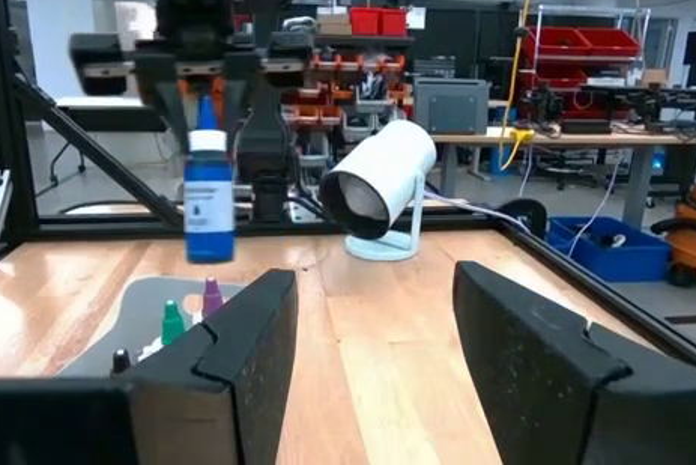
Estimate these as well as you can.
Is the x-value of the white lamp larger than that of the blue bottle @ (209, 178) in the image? Yes
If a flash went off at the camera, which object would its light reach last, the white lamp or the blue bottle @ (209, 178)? The white lamp
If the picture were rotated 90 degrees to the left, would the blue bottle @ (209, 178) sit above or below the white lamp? Below
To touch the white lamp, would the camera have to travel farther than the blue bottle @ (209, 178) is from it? Yes
